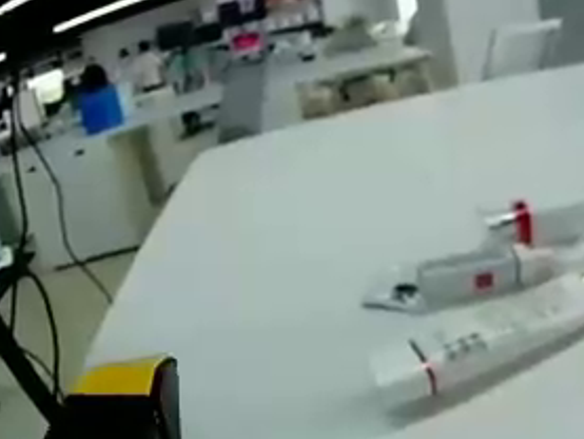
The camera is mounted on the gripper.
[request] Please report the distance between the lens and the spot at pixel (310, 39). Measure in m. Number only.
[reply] 4.64
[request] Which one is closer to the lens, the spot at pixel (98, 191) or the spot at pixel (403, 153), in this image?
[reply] spot at pixel (403, 153)
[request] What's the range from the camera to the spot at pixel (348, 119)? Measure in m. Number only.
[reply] 1.05
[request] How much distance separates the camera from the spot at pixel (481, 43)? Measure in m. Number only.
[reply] 2.45
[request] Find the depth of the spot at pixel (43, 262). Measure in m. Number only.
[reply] 2.73
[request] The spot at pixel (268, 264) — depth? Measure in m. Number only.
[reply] 0.50
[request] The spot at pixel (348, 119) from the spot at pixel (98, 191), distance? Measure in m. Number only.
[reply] 1.95
